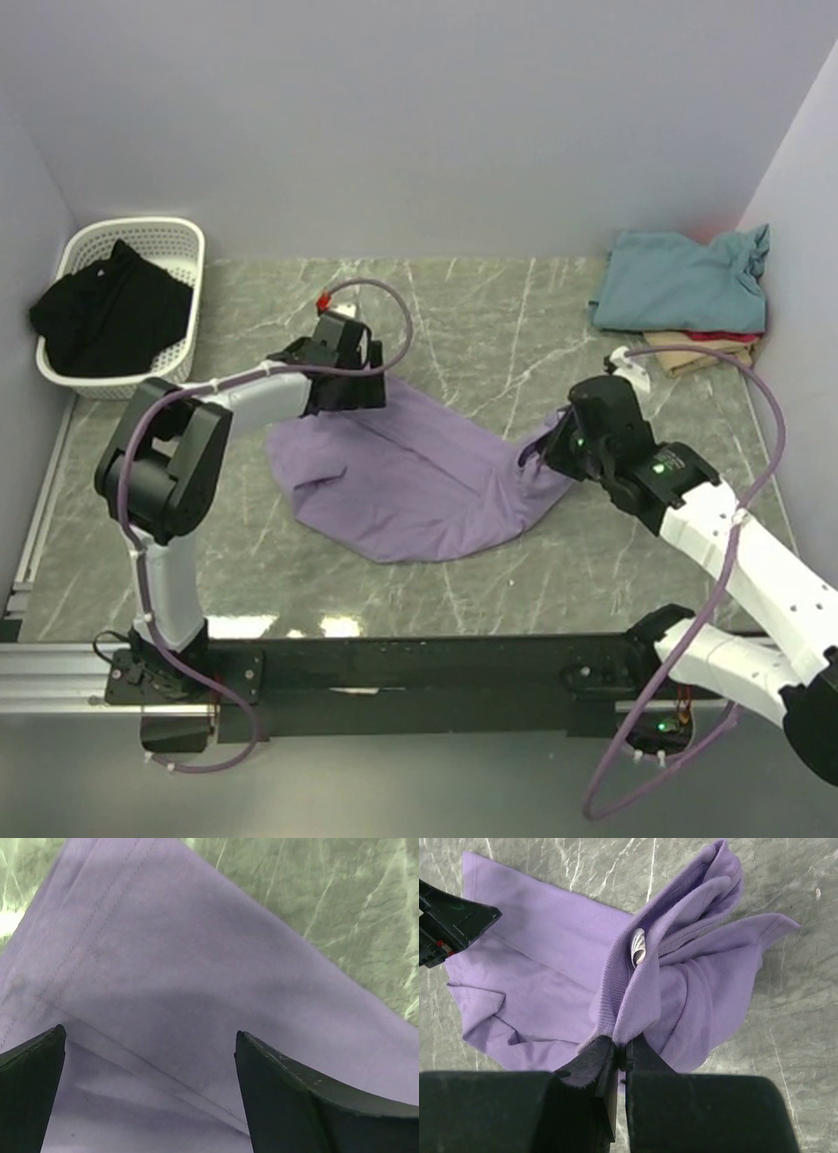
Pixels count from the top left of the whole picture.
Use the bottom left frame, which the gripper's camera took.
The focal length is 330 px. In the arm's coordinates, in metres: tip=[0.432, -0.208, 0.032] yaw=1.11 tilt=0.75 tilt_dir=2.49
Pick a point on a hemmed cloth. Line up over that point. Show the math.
Hemmed cloth: pixel (171, 979)
Where the gripper would land: (145, 1028)
Error right in the picture ≈ 0.013 m
Error up in the picture ≈ 0.025 m
Picture right, in the arm's axes = (cos(yaw), sin(yaw)) = (cos(1.11), sin(1.11)) = (0.445, 0.896)
Picture up, in the arm's axes = (-sin(yaw), cos(yaw)) = (-0.896, 0.445)
Move = error right * picture right + error up * picture up = 0.013 * (0.445, 0.896) + 0.025 * (-0.896, 0.445) = (-0.017, 0.023) m
New position = tip + move = (0.432, -0.208) + (-0.017, 0.023) = (0.415, -0.185) m
Length of the move = sqrt((-0.017)^2 + 0.023^2) = 0.029 m
Already lined up (within 0.02 m)? 0.029 >= 0.02, so no
